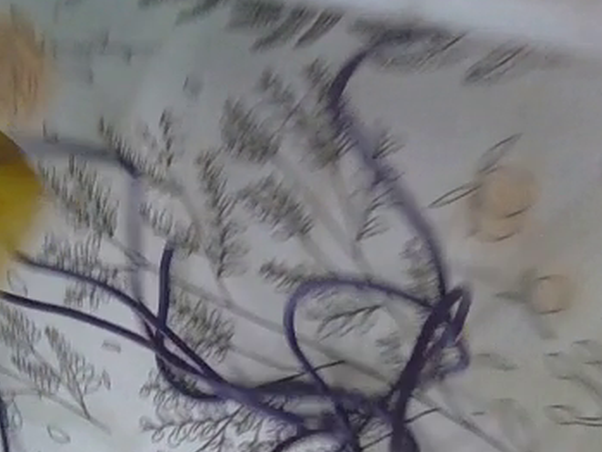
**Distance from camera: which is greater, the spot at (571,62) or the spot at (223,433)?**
Between the spot at (571,62) and the spot at (223,433), the greater distance from the camera belongs to the spot at (223,433).

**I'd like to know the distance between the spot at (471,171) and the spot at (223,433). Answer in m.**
A string stretched from the spot at (471,171) to the spot at (223,433) would measure 0.076 metres.

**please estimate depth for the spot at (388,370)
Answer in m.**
Seen from the camera, the spot at (388,370) lies at a depth of 0.131 metres.

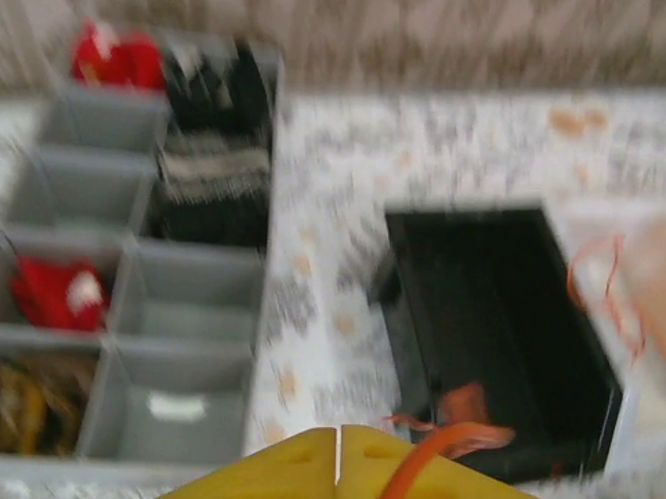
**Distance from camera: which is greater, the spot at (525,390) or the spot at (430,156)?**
Between the spot at (525,390) and the spot at (430,156), the greater distance from the camera belongs to the spot at (430,156).

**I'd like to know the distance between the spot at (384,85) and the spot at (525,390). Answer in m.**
A string stretched from the spot at (384,85) to the spot at (525,390) would measure 0.340 metres.

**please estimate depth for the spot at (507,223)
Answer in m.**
Seen from the camera, the spot at (507,223) lies at a depth of 0.381 metres.

